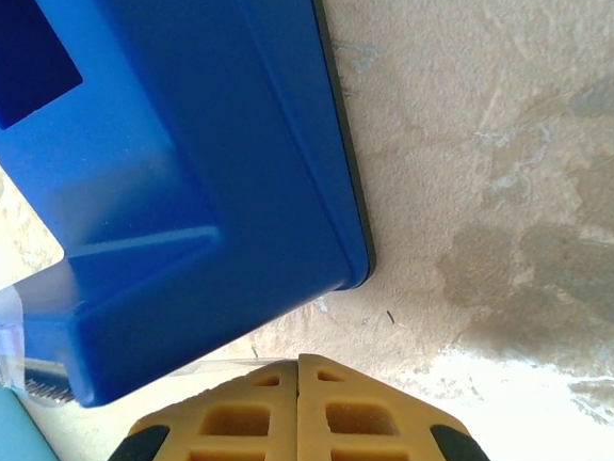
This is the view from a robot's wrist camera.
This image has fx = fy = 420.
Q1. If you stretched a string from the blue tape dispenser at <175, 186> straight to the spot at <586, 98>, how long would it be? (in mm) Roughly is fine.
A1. ~71mm.

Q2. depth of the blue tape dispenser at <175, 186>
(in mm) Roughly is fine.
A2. ~63mm.

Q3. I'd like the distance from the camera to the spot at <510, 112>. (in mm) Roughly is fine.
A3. ~79mm.

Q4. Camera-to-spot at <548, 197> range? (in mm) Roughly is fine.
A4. ~79mm.

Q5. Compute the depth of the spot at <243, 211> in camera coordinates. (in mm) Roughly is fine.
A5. ~69mm.

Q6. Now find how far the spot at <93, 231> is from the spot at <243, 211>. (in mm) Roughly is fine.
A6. ~32mm.

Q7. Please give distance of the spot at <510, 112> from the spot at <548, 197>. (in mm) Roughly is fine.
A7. ~18mm.

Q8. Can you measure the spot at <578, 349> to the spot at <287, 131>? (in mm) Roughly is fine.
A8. ~71mm.

